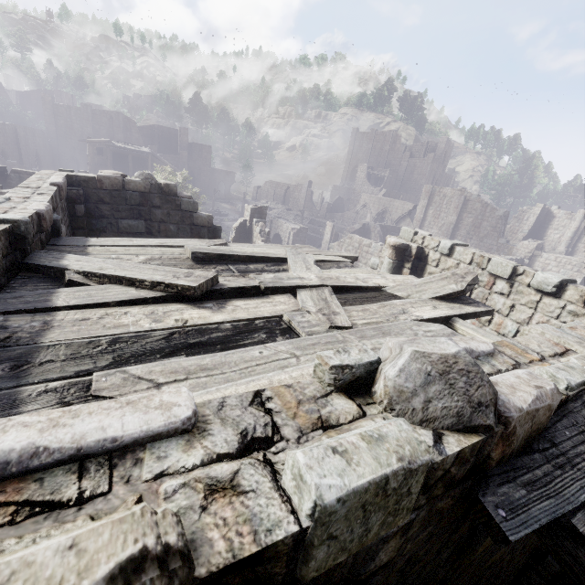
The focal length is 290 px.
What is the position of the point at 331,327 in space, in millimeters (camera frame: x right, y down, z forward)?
(452, 409, 3400)

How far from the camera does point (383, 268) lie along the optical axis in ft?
30.9

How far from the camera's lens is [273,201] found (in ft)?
209

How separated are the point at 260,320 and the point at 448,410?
2384 millimetres

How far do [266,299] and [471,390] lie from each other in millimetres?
2885

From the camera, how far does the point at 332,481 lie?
0.88 m

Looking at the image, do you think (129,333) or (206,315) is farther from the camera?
(206,315)

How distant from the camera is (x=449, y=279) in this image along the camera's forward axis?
17.1 feet

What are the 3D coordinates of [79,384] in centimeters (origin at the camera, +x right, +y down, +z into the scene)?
(-153, 66, 210)

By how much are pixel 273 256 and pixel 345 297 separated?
2049 mm

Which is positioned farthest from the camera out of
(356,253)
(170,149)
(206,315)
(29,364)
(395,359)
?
(170,149)

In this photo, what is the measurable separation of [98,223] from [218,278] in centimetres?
684

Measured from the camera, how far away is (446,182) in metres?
71.2

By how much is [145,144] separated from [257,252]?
214 feet

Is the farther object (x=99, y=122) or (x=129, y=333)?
(x=99, y=122)

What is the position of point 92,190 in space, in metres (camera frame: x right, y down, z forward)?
(-5.69, -2.90, 8.34)

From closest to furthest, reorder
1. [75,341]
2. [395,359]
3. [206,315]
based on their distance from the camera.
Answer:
[395,359] < [75,341] < [206,315]

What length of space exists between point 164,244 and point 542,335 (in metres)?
6.20

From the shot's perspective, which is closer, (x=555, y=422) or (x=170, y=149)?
(x=555, y=422)

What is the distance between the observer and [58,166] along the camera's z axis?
47.2 metres

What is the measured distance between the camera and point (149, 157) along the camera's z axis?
3900 cm

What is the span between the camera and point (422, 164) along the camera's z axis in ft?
200

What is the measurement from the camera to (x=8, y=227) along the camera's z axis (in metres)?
3.46
